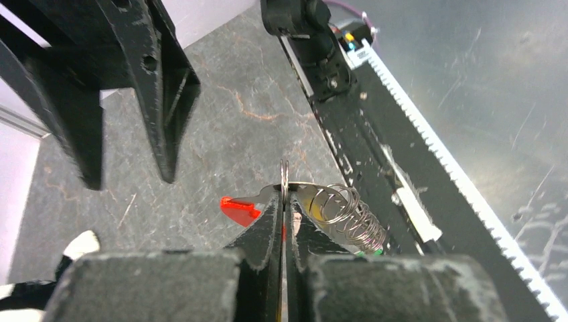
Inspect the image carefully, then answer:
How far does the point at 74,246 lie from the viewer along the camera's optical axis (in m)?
0.514

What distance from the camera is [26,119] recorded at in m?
0.780

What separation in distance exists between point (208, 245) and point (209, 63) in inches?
15.89

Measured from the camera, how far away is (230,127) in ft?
1.736

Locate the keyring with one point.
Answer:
[345,213]

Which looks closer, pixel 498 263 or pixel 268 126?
pixel 498 263

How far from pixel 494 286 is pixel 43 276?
732mm

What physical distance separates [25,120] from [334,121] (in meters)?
0.853

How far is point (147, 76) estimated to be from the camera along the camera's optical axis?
0.530 feet

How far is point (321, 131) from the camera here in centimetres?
45.0

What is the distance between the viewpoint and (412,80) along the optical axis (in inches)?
16.74

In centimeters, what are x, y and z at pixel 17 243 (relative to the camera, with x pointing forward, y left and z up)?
(62.3, 58.8, -17.7)

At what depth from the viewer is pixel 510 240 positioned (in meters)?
0.299

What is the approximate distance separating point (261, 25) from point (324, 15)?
25.6 cm

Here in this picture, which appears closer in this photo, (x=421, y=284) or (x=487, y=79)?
(x=421, y=284)

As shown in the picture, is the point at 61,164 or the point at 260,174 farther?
the point at 61,164

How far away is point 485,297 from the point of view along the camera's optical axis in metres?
0.030

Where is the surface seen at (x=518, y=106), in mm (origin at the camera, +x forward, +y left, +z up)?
(353, -282, 68)
